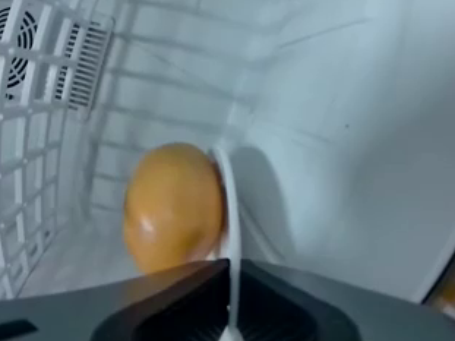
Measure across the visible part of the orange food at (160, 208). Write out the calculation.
True size: about 5.1 cm
Edge pixels: (123, 208), (224, 208)
Size in pixels = 224 - 123 = 101 px
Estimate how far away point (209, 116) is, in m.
0.211
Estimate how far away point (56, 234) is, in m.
0.174
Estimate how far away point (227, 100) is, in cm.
21.1
